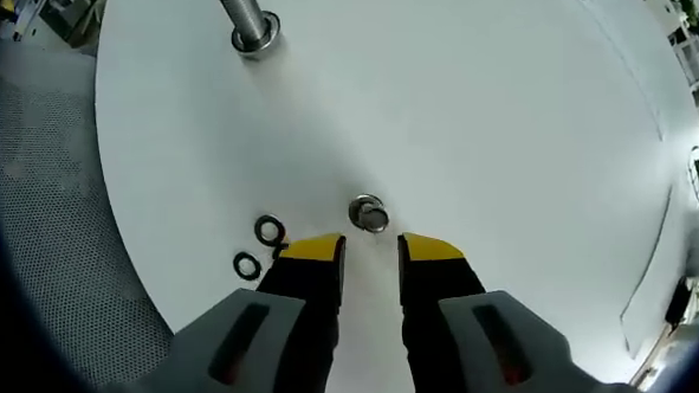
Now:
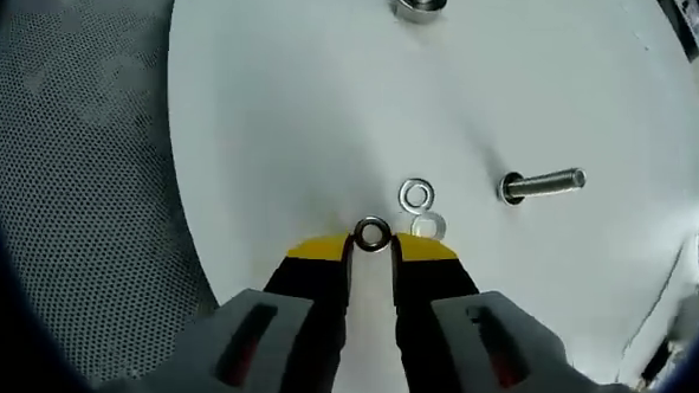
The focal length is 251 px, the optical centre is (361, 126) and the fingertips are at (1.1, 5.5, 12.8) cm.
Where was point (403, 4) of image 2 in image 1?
[241, 46]
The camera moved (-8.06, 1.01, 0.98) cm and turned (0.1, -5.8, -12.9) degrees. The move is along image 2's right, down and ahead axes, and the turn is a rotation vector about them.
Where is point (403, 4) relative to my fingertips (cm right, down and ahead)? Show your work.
Same point in image 1: (241, 46)
Lens distortion: too large to triangulate
Estimated depth ≈ 15.0 cm
Right of the camera ≈ 2.8 cm
Down from the camera ≈ -8.1 cm
From the fingertips = (right, down, depth) − fingertips = (2.8, -8.1, 15.0) − (1.1, 5.5, 12.8) = (1.7, -13.6, 2.2) cm
If I closed now, would that point be between the fingertips? no
